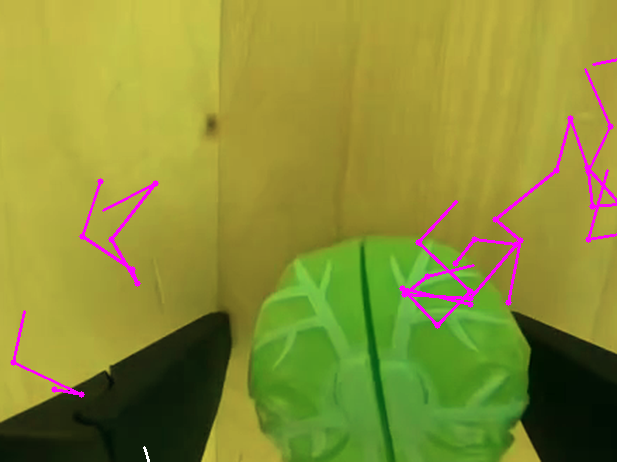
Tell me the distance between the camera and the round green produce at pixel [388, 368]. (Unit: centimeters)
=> 7.6
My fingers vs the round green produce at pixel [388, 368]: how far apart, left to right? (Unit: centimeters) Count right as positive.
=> +0.1
